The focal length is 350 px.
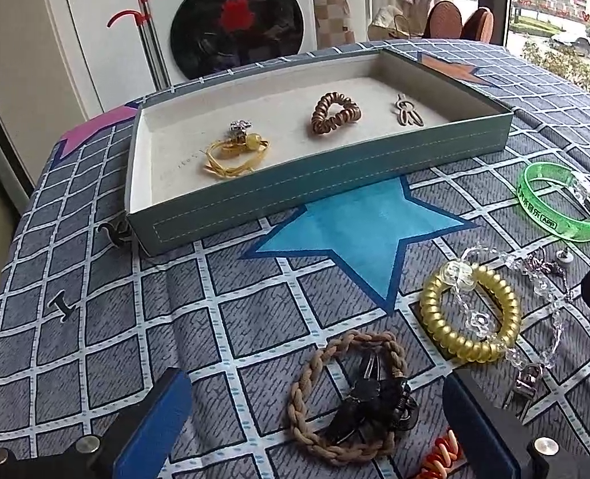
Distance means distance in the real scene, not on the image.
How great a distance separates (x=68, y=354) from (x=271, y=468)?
13.6cm

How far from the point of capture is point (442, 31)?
80.6 centimetres

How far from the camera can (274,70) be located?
1.172ft

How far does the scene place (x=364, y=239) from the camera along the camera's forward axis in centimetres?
19.7

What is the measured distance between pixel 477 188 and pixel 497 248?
0.057 meters

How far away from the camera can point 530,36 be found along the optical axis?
11.287 ft

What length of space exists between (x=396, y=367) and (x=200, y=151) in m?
0.238

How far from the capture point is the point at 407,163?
9.07 inches

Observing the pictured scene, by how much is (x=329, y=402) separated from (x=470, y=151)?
210 millimetres

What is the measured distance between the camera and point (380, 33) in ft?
3.193

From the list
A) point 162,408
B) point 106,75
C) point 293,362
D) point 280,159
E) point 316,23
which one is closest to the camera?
point 162,408

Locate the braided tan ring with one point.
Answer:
(349,397)

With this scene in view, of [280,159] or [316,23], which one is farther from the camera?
[316,23]

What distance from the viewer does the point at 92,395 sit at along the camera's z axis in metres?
0.147

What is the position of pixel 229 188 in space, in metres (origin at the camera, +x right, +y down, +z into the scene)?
(-0.037, -0.029, 0.197)

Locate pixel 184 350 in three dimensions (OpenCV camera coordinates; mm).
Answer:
(-54, 52, 158)

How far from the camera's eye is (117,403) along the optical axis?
14.2 centimetres

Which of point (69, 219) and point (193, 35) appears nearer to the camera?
point (69, 219)
